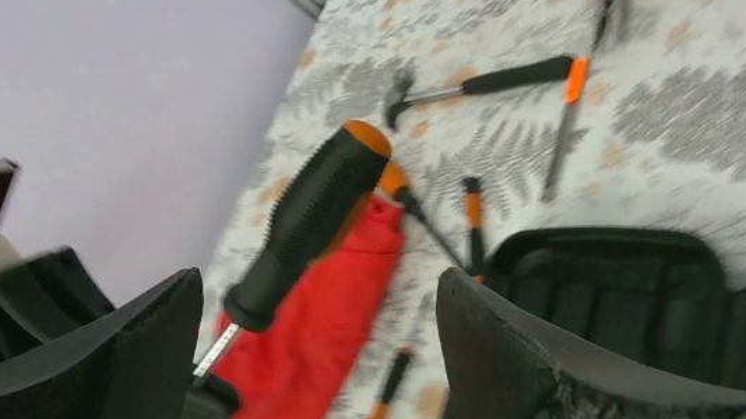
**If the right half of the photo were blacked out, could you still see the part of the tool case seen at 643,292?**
no

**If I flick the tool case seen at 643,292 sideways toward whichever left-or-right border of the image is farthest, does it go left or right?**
left

